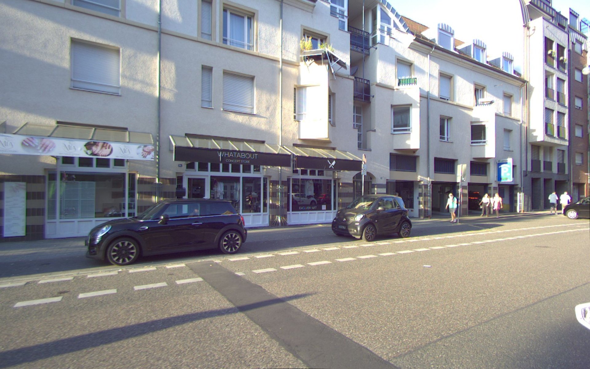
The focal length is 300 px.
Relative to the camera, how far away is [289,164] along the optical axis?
46.8 feet

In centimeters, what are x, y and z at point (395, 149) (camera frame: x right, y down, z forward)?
(580, -210, 1788)

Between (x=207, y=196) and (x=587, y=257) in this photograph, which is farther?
(x=207, y=196)

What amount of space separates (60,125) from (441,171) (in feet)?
73.9

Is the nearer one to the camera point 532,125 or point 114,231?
point 114,231

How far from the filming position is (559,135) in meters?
27.2

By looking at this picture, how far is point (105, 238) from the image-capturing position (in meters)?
6.64

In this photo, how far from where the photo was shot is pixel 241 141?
1300 centimetres

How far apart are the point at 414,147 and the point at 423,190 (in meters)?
2.93

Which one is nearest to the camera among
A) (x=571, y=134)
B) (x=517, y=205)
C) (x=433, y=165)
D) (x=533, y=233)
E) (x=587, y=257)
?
(x=587, y=257)

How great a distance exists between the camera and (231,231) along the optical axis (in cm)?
803

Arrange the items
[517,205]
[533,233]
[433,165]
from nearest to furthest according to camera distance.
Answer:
[533,233], [433,165], [517,205]

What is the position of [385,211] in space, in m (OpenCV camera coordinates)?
(3.15, 0.84, 10.79)

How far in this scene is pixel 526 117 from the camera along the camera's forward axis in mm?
25950

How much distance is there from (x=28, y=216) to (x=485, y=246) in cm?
1393

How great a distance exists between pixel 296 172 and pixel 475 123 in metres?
17.6

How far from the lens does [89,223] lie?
34.6 ft

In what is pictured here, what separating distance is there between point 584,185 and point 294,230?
37.2 m

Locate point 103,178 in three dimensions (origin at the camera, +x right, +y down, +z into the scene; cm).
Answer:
(-707, -30, 1106)

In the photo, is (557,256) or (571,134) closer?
(557,256)

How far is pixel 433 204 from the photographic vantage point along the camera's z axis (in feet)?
90.4

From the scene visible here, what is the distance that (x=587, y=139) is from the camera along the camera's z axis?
31813mm

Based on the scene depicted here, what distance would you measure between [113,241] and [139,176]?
195 inches
